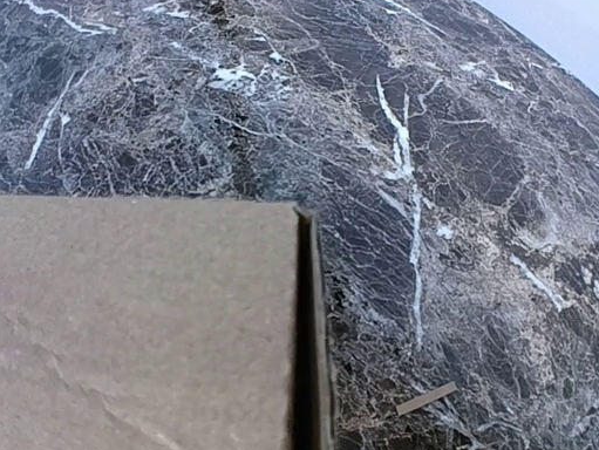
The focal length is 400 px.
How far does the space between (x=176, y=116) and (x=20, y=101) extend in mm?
129

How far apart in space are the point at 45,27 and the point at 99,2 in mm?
53

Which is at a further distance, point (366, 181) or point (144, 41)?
point (144, 41)

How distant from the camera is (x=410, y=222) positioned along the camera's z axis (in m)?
0.202

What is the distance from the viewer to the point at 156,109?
0.228 m

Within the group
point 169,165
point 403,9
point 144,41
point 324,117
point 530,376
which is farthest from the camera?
point 403,9

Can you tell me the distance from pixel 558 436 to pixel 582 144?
7.77 inches

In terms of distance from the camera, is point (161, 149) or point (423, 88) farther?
point (423, 88)

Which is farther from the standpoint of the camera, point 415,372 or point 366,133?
point 366,133

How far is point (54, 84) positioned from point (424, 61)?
26.5 cm

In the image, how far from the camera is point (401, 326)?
177mm

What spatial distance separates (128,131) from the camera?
220mm

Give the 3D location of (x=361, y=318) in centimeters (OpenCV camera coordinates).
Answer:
(2.9, 4.2, 17.8)

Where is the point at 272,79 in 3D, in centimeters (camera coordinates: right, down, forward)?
(-1.6, -9.2, 24.3)

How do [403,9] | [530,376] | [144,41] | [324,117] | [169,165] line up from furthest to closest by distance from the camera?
[403,9]
[144,41]
[324,117]
[169,165]
[530,376]

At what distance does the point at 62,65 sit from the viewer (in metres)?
0.248

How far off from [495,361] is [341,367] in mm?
76

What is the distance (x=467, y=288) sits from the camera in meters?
0.187

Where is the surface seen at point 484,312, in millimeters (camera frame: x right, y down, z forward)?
(92, 43, 182)

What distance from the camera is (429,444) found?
15.3cm

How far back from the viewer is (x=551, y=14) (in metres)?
0.281

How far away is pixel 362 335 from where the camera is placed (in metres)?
0.175

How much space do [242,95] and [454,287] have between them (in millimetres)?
163
